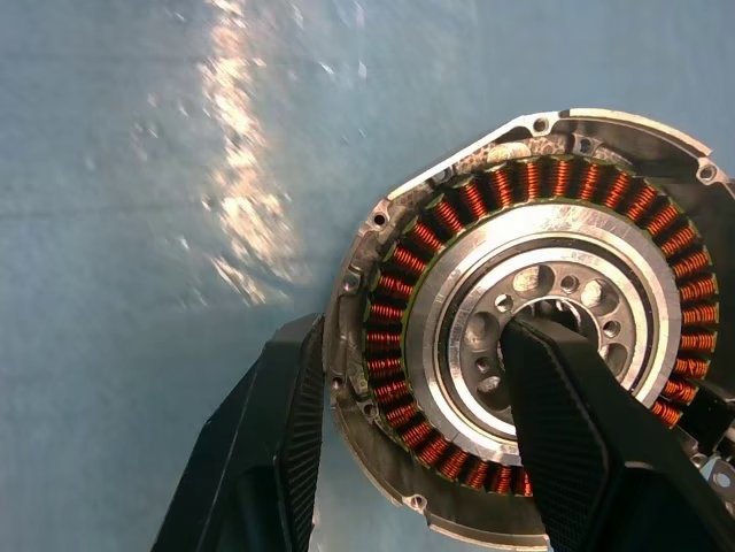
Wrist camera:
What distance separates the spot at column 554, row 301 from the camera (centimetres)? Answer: Somewhere near 10.6 cm.
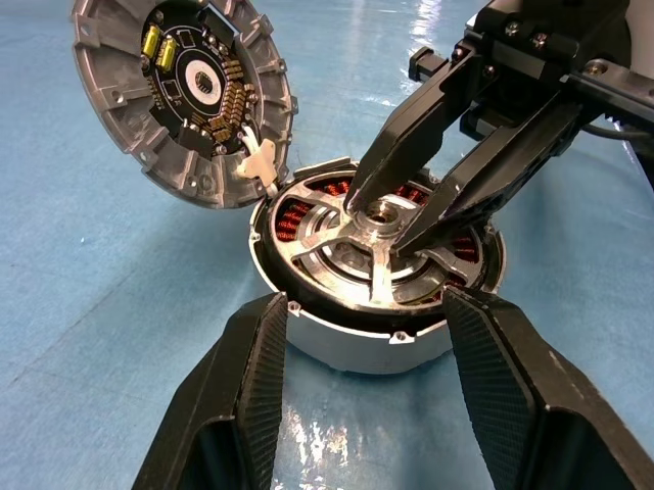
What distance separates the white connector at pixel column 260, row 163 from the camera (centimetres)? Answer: Somewhere near 14.9 cm.
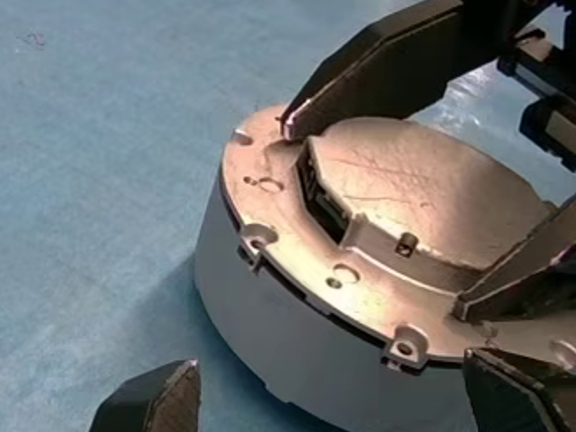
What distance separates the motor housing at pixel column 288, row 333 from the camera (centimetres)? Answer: Somewhere near 13.3 cm.
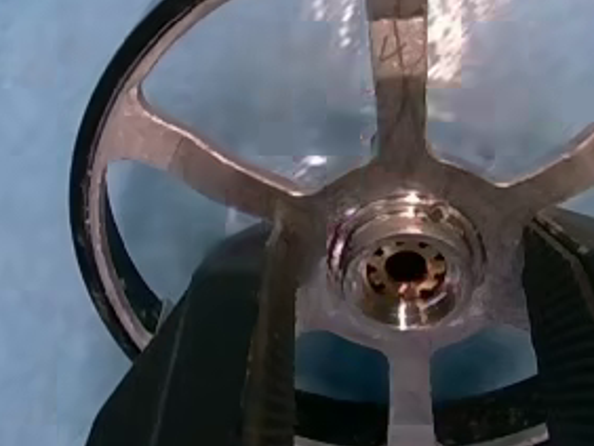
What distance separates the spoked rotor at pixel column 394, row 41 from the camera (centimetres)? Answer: Somewhere near 8.6 cm.
